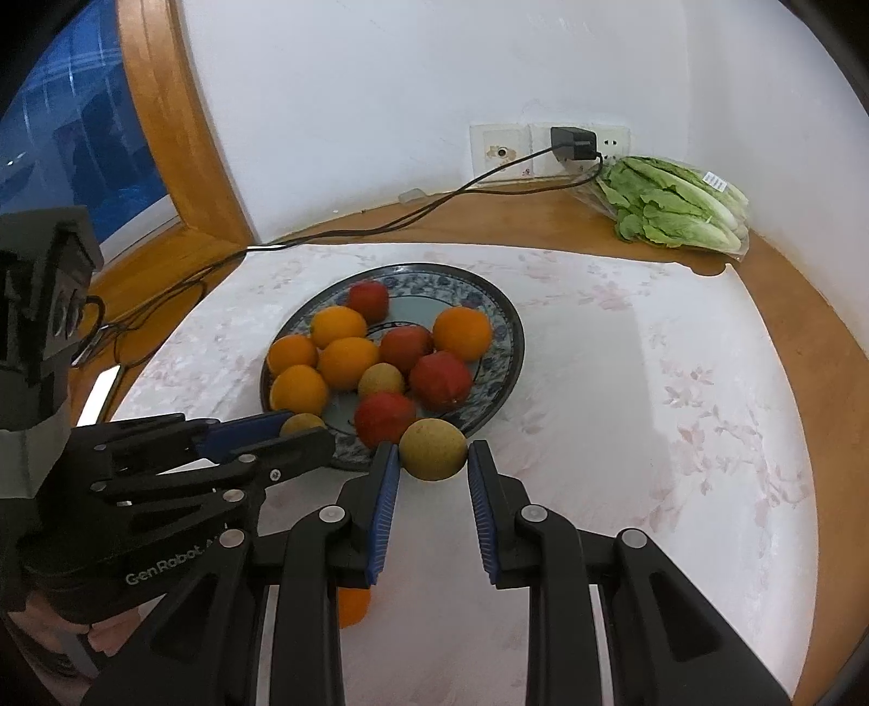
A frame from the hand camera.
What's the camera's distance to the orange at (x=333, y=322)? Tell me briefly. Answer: In camera coordinates, the orange at (x=333, y=322) has a depth of 20.4 centimetres.
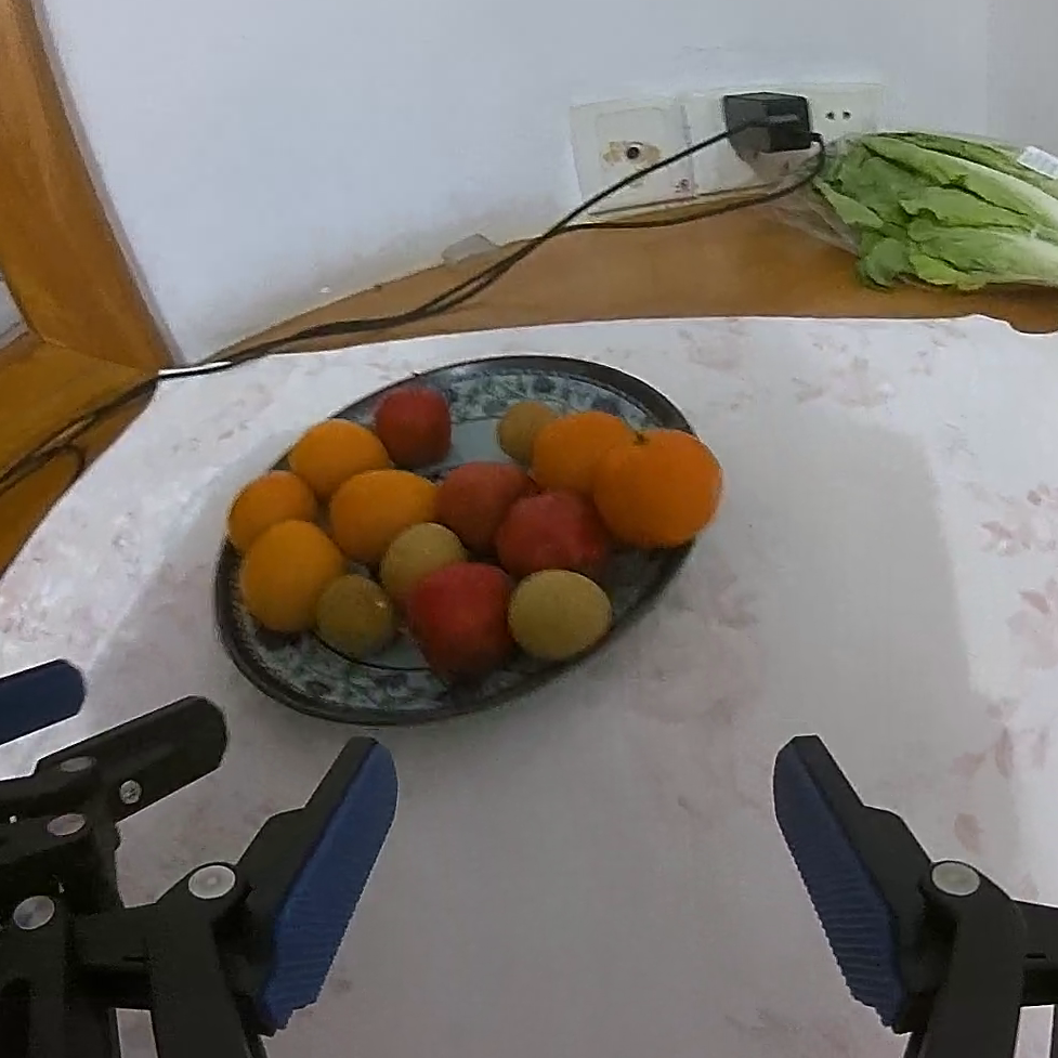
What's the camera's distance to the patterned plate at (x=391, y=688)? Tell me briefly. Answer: In camera coordinates, the patterned plate at (x=391, y=688) has a depth of 18.2 centimetres.
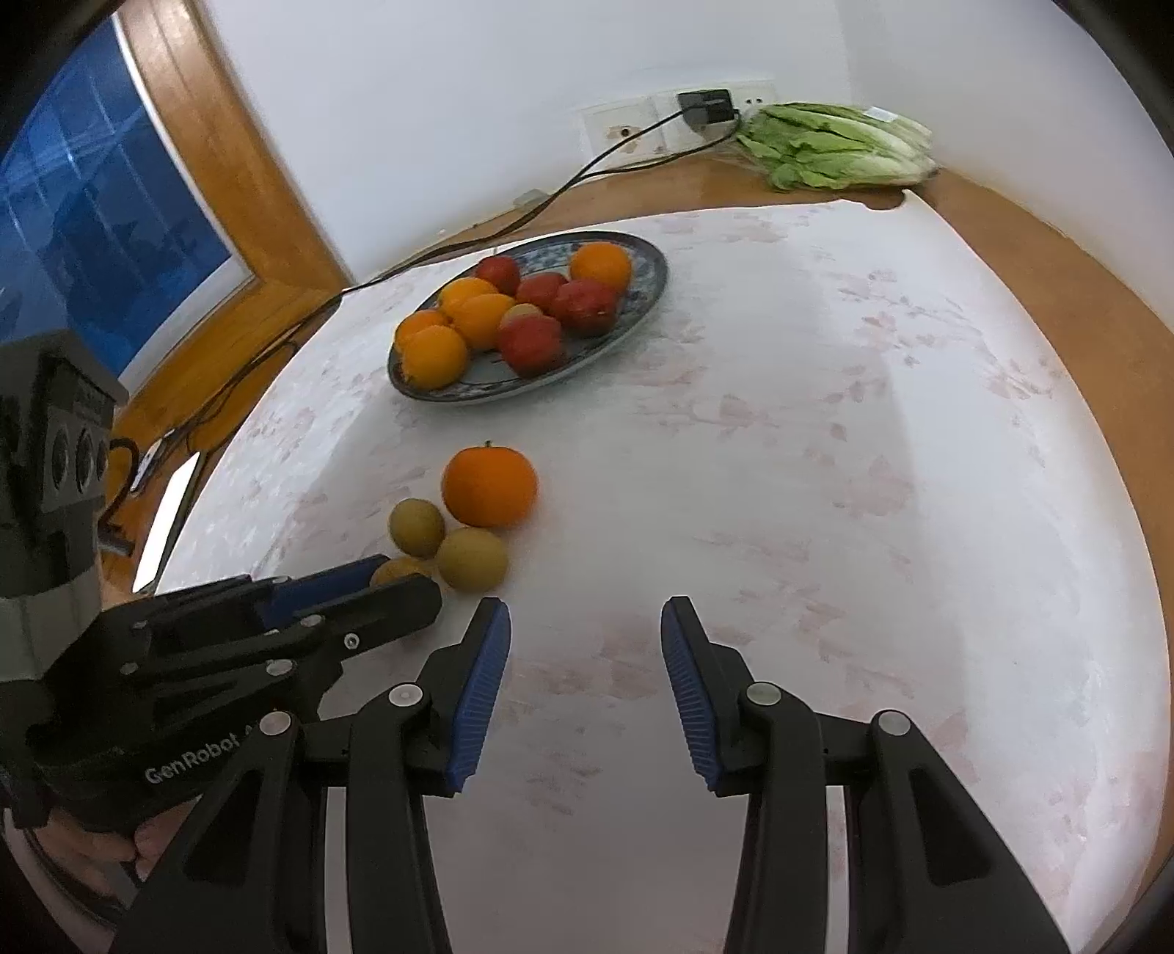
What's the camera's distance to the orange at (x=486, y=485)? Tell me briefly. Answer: In camera coordinates, the orange at (x=486, y=485) has a depth of 15.1 centimetres.
